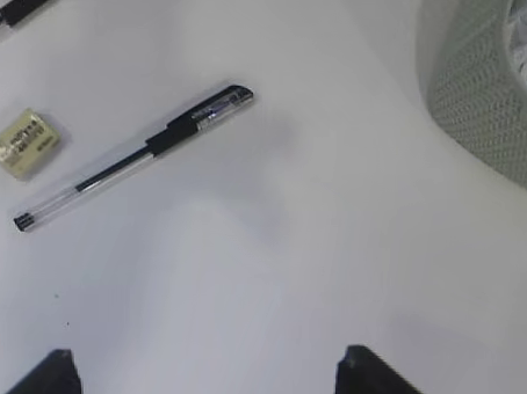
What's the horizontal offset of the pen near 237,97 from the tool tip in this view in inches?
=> 0.9 inches right
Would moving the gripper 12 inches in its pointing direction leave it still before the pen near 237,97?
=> no
